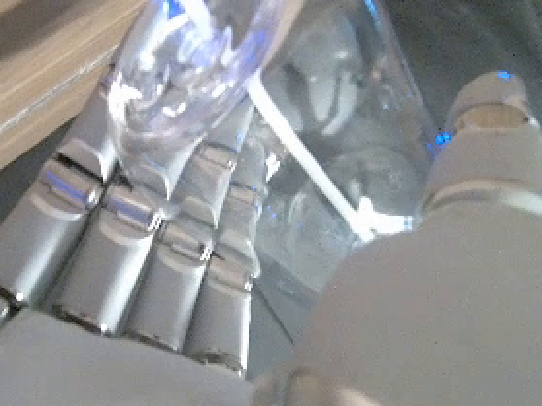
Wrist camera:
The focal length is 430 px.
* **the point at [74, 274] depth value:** 9.1cm
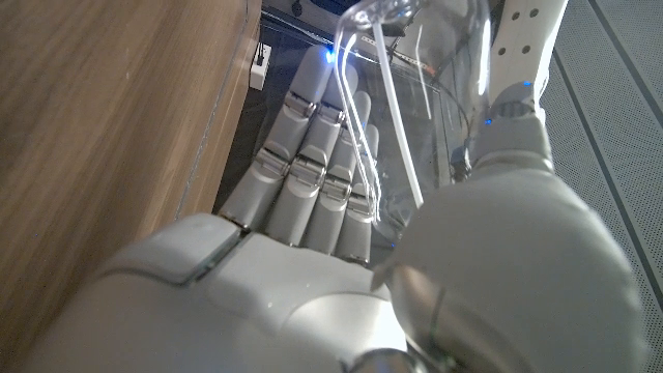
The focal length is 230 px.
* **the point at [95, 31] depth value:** 16.4cm
